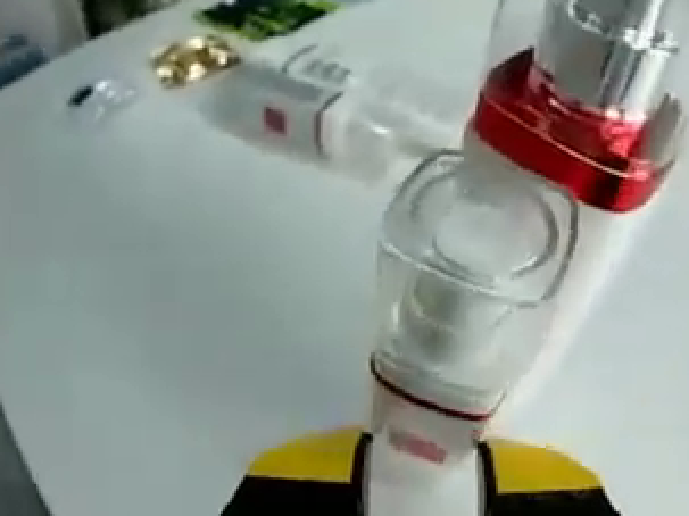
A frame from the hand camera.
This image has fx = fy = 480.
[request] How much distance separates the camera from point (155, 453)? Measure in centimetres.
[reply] 16.5 centimetres.
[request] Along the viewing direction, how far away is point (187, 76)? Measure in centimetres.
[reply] 33.1 centimetres.
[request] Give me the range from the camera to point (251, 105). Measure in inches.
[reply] 10.7 inches.
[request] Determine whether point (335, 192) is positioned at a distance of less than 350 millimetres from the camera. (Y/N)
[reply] Y.
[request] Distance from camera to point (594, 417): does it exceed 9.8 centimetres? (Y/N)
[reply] Y.
